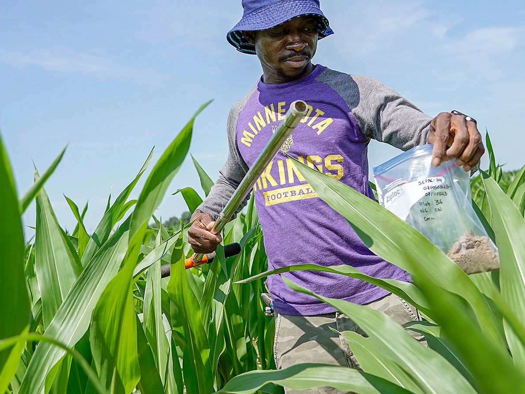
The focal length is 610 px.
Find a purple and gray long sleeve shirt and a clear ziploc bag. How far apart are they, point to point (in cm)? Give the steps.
Purple and gray long sleeve shirt: at (327, 155), depth ≈ 166.6 cm
Clear ziploc bag: at (436, 206), depth ≈ 110.8 cm
Difference in the image plane ≈ 12.7 cm
Depth difference = 166.6 - 110.8 = 55.8 cm
Distance = √(difference in the image plane² + depth difference²) = √(12.7² + 55.8²) = 57.2 cm
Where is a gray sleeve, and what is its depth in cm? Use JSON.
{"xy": [229, 167], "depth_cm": 198.0}
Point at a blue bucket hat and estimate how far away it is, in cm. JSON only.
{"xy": [276, 3], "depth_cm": 173.6}
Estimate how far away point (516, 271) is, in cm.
88.3
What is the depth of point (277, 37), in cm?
174.1
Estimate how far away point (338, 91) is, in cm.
173.1
